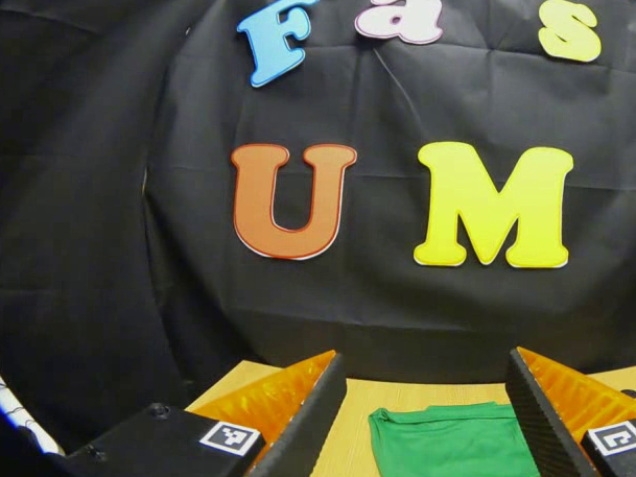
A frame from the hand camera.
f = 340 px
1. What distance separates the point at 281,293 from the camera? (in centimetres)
76.6 centimetres
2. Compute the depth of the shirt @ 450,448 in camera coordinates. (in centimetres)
44.5 centimetres
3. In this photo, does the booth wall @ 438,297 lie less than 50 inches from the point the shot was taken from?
yes
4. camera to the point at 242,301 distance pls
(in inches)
31.3 inches
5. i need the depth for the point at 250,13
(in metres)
0.780 metres
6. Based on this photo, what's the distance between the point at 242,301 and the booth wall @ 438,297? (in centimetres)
45.9 centimetres
